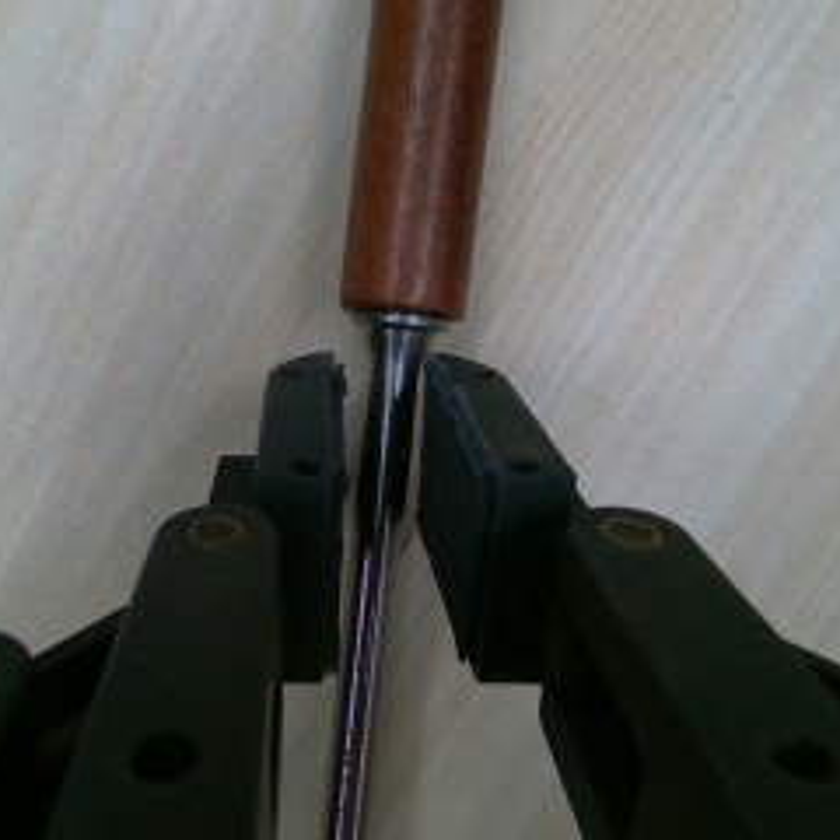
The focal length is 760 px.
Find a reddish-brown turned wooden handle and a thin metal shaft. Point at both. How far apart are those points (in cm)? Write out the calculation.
Reddish-brown turned wooden handle: at (435, 36), depth ≈ 9.0 cm
Thin metal shaft: at (397, 330), depth ≈ 9.8 cm
Difference across the image ≈ 3.4 cm
Depth difference = 9.8 - 9.0 = 0.8 cm
Total distance = sqrt(difference across the image^2 + depth difference^2) = sqrt(3.4^2 + 0.8^2) = 3.5 cm
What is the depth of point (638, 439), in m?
0.117
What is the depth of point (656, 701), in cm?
5.5
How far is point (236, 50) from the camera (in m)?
0.117
